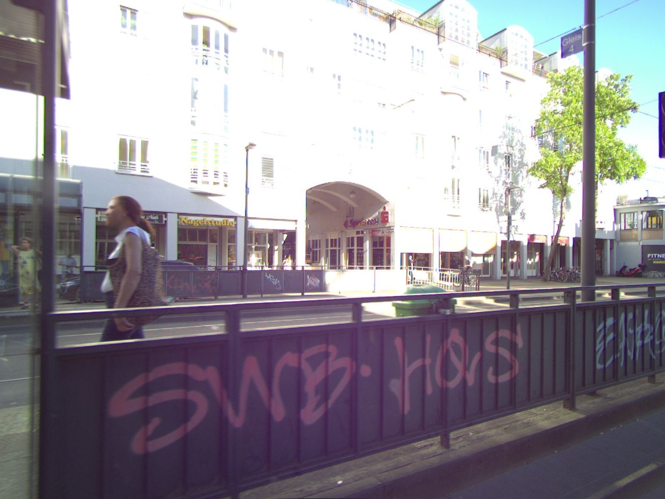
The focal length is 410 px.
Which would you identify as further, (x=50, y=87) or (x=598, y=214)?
(x=598, y=214)

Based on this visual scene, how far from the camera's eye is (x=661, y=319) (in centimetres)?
433

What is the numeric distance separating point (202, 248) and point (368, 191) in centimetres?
1154

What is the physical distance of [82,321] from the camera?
27.6 feet

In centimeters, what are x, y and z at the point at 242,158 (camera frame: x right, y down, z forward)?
(-451, -439, 2039)

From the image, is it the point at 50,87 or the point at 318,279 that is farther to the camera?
the point at 318,279

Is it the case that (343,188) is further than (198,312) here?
Yes

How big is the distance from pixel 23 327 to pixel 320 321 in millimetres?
5922

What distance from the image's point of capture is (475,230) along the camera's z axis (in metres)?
30.1

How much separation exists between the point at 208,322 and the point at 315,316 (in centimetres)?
256

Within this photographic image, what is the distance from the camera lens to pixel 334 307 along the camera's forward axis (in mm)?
11407

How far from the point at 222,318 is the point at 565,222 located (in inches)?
1403

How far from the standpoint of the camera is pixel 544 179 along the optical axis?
27786 millimetres

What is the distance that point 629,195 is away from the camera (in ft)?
142

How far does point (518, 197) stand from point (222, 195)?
2389 centimetres

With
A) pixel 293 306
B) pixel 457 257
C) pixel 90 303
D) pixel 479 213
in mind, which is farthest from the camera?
pixel 457 257

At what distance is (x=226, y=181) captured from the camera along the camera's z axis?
20.0m

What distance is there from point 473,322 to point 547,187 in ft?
80.0

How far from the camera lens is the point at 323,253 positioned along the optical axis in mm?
33171

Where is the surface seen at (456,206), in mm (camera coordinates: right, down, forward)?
(8552, -2838, 28555)

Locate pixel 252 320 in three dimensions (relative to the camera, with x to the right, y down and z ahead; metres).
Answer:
(-1.81, 1.54, 9.13)

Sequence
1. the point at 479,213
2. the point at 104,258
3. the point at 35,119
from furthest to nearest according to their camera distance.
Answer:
the point at 479,213 > the point at 104,258 > the point at 35,119

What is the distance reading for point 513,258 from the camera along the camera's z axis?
122 ft
